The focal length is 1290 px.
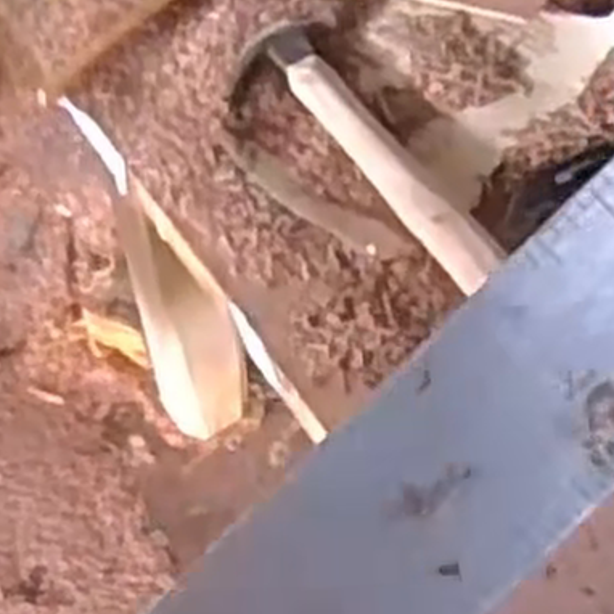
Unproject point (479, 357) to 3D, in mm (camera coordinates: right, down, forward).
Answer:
(31, 9, 233)

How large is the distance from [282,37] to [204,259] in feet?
0.689

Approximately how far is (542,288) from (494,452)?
3.1cm

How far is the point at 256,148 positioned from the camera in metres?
1.006

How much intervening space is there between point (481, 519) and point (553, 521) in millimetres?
13

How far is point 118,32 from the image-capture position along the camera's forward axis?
1.092 metres

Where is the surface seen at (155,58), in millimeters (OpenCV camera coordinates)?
(-127, -207, 1075)

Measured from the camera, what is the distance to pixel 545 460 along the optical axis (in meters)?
0.232

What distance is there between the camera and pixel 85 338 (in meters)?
1.841

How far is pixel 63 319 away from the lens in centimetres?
185.6

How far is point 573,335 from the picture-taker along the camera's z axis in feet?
0.760

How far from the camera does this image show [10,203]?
6.553 ft

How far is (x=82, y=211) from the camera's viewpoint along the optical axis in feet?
6.433

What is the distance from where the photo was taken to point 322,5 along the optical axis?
107.8 cm

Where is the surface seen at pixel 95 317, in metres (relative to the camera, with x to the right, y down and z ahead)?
(-0.294, 0.015, 1.778)
